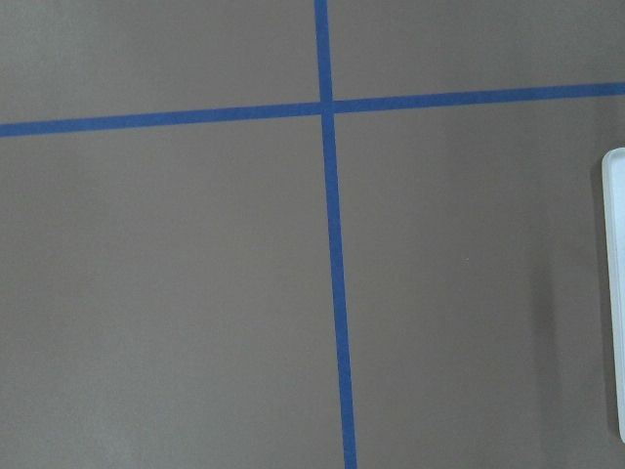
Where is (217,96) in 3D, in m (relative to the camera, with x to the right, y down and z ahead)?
(-0.075, -0.111, 0.357)

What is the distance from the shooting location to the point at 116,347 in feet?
1.186

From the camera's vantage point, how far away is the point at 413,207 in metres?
0.362

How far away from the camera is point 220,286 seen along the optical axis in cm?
36.1

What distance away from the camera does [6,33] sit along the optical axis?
352 millimetres

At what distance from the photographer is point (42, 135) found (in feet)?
1.165

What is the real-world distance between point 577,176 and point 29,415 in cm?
47.9

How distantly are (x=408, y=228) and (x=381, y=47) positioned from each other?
144 millimetres

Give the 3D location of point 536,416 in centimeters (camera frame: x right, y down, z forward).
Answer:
(18.2, 14.6, 36.9)

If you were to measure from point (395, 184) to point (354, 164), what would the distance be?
36 mm

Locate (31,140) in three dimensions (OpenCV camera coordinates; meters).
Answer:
(-0.221, -0.076, 0.355)

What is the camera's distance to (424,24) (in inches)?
14.07

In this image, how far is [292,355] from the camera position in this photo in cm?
36.4

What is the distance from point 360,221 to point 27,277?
0.877 feet

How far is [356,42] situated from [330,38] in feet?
0.069

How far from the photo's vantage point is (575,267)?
1.199 feet

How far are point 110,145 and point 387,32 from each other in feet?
0.769

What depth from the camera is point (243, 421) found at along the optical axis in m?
0.365
